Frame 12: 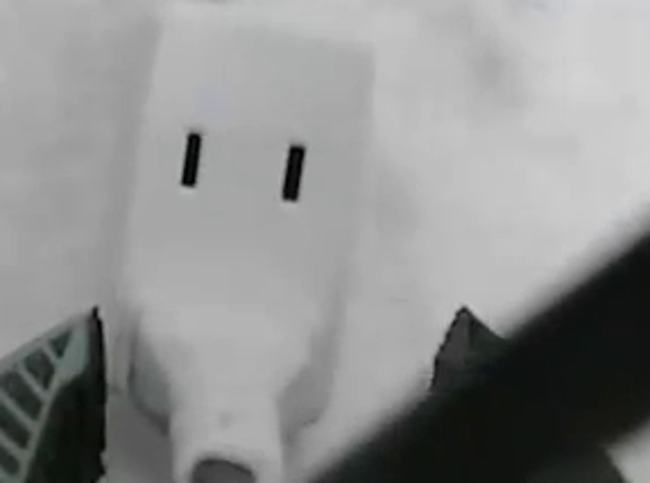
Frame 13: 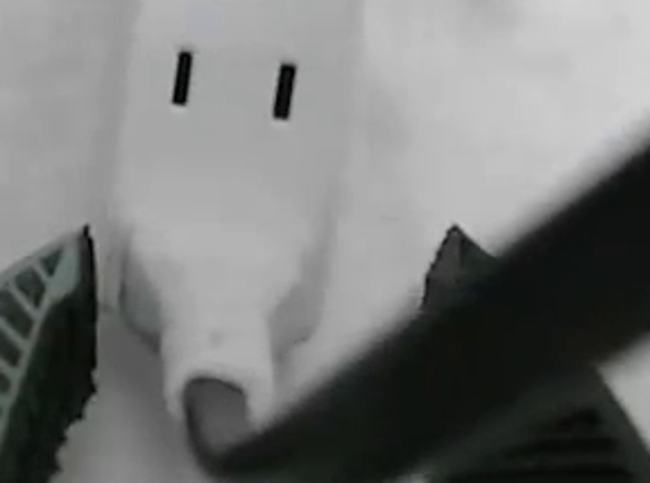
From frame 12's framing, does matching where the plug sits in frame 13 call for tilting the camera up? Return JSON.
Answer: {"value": "no"}
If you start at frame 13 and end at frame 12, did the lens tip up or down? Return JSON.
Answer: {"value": "up"}
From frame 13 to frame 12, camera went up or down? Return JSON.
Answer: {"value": "up"}
